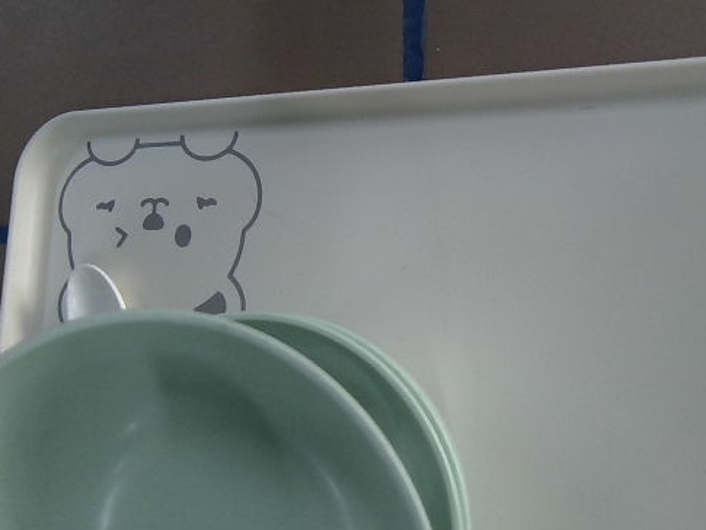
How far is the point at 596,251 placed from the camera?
0.828 ft

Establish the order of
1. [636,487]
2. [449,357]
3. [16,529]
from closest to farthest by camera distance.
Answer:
1. [16,529]
2. [636,487]
3. [449,357]

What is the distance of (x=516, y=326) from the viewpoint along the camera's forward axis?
0.260 meters

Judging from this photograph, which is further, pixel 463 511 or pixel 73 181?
pixel 73 181

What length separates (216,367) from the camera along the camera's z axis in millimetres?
191

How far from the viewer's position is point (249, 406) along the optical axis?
0.644ft

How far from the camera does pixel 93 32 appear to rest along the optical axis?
35.1cm

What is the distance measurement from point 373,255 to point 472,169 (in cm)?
5.4

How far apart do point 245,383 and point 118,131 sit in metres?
0.192

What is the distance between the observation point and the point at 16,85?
1.200 feet

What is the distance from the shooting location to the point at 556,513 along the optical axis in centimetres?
24.8

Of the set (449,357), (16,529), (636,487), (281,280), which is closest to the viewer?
(16,529)

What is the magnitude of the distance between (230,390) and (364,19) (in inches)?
7.20

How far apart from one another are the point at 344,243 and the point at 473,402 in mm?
85

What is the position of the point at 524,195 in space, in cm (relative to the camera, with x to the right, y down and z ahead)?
(6.8, -2.7, 26.4)

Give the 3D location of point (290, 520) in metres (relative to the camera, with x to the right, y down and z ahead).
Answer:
(-0.017, 0.072, 0.193)

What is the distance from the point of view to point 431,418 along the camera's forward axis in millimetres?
265

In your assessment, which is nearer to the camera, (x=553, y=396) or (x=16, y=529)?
(x=16, y=529)

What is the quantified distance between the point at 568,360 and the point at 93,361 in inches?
6.51

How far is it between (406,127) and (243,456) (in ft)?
0.502

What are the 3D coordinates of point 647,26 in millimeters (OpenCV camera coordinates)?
(115, -93, 255)

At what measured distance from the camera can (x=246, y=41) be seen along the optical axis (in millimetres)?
318

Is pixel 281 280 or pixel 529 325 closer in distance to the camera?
pixel 529 325
